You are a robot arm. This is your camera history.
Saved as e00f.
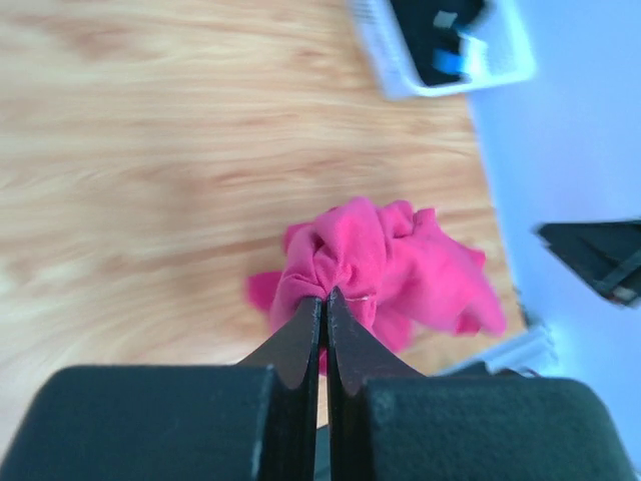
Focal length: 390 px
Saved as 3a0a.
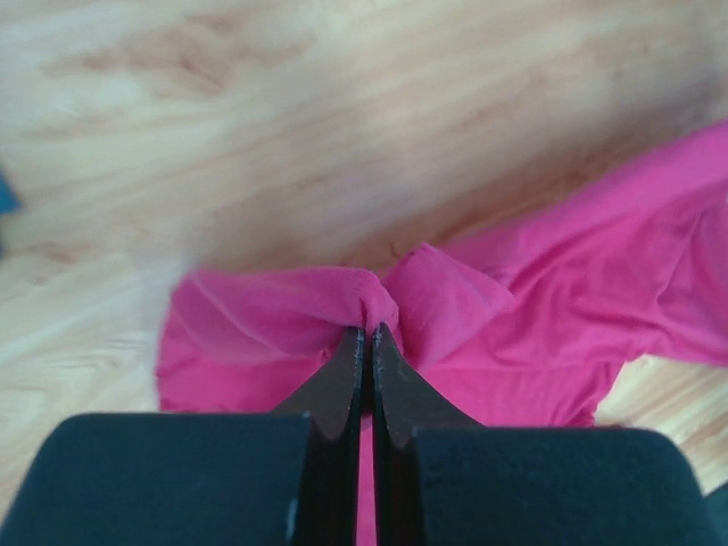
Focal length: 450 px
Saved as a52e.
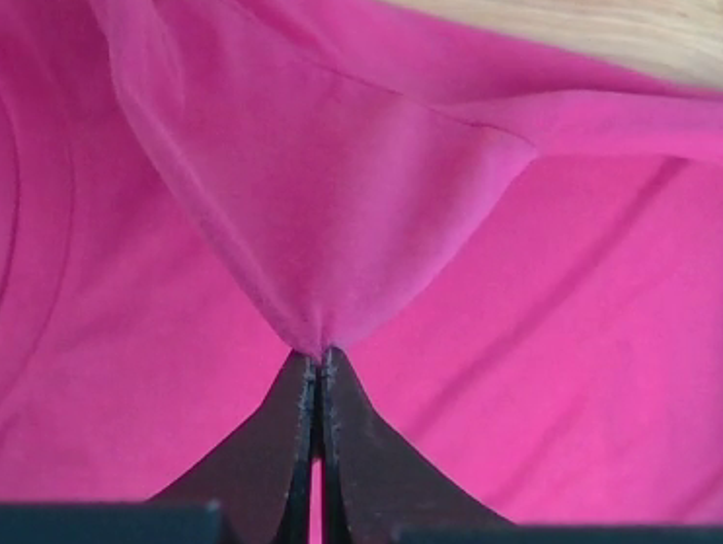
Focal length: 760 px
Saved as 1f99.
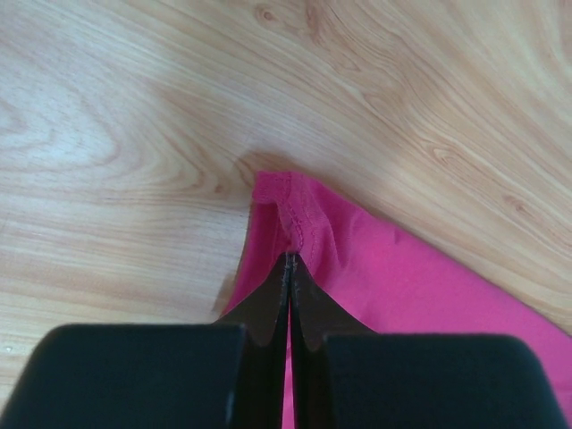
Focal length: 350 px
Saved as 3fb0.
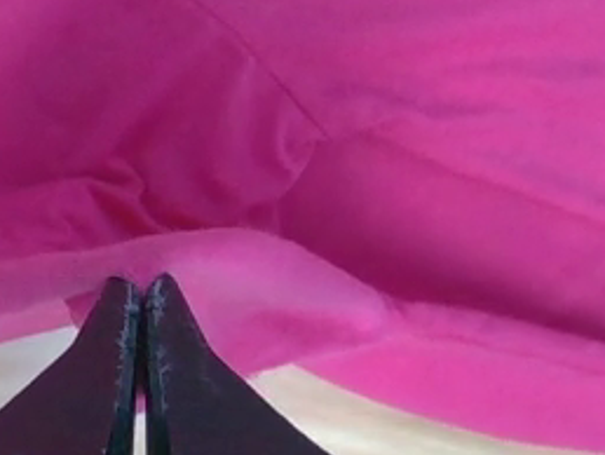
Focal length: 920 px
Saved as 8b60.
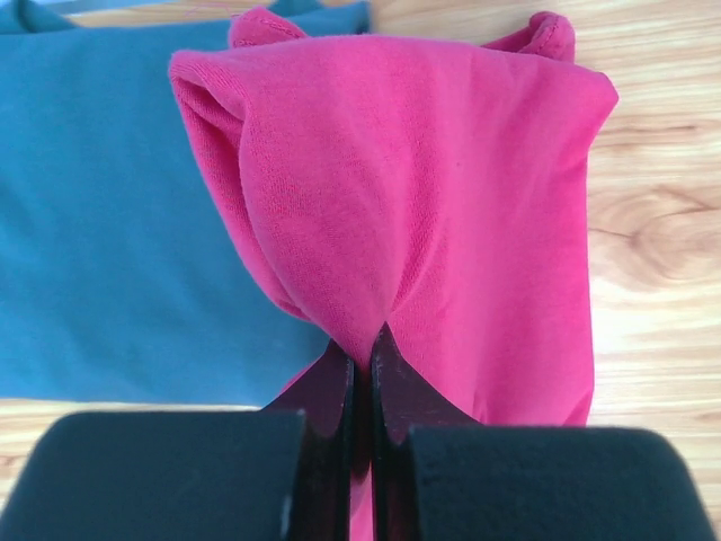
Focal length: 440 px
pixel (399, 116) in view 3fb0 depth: 36.3 cm.
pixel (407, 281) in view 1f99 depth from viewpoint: 22.6 cm.
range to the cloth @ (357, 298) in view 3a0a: 15.0 cm.
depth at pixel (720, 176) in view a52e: 45.4 cm.
